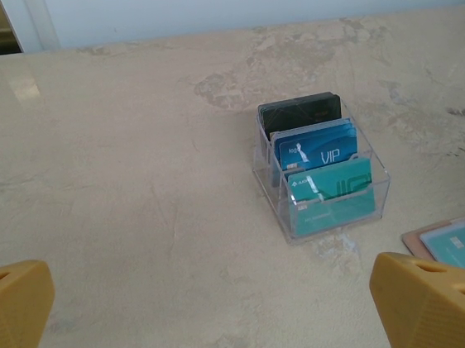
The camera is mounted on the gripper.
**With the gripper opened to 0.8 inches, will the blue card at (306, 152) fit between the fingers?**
nope

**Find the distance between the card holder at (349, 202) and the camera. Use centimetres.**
roughly 30.5 centimetres

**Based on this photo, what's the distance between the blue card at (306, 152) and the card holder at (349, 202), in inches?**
roughly 2.4 inches

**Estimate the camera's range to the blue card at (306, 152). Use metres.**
roughly 0.313 metres

